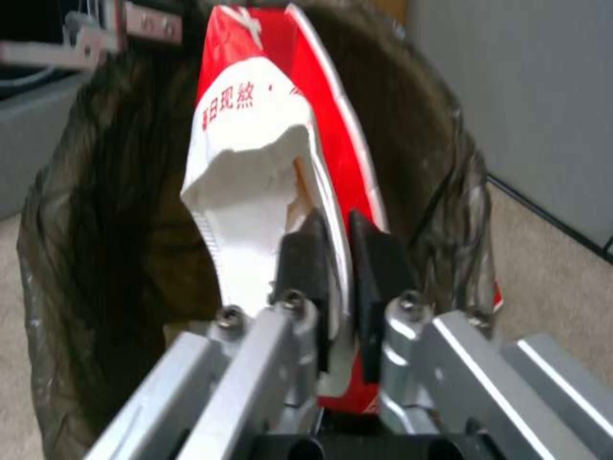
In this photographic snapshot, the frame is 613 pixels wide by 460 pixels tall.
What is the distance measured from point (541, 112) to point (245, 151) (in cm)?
73.8

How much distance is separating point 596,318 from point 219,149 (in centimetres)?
71.2

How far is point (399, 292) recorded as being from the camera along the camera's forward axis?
0.093 metres

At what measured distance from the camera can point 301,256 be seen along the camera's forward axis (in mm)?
107

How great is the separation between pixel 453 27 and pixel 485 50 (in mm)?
85

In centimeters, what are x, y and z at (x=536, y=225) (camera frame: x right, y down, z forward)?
(50.2, -0.6, 68.5)

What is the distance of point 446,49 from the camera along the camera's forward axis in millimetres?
750

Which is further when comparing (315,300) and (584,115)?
(584,115)

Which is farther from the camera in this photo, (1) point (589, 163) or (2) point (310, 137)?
(1) point (589, 163)

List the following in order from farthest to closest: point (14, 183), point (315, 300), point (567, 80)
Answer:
1. point (14, 183)
2. point (567, 80)
3. point (315, 300)

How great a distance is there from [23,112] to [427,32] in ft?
3.114

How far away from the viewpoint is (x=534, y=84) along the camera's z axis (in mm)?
631

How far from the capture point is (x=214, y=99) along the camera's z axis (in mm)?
143

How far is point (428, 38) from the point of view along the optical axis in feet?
2.539

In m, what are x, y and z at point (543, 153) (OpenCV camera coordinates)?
(0.507, -0.124, 0.671)

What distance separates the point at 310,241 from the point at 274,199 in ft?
0.116

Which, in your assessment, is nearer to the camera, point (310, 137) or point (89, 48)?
point (310, 137)

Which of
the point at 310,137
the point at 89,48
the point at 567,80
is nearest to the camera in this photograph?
the point at 310,137

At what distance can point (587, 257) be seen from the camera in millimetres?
633

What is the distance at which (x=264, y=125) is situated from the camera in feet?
0.421

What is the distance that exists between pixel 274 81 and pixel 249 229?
0.052m

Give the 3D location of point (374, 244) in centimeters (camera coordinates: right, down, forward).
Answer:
(2.4, 0.4, 11.2)

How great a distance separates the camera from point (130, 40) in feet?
0.598
